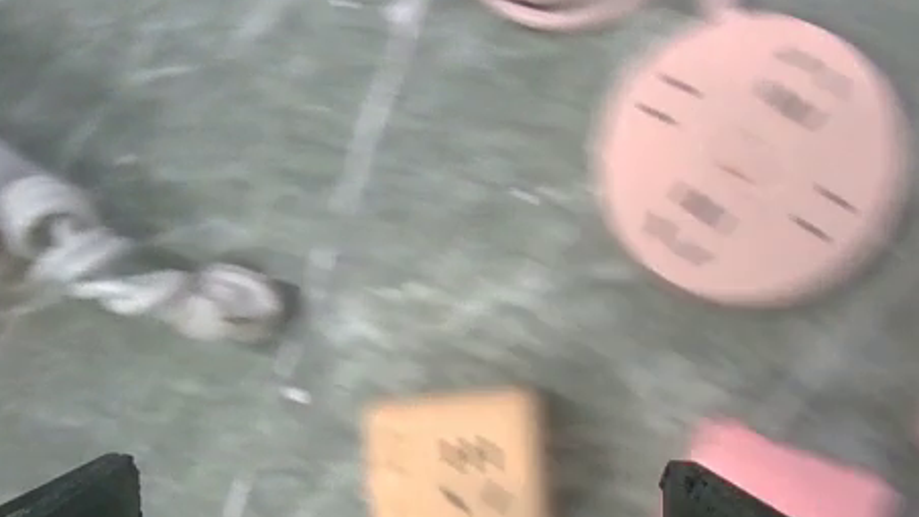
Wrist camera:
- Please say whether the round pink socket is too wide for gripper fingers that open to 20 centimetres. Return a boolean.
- False
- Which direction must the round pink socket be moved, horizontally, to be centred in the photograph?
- Left
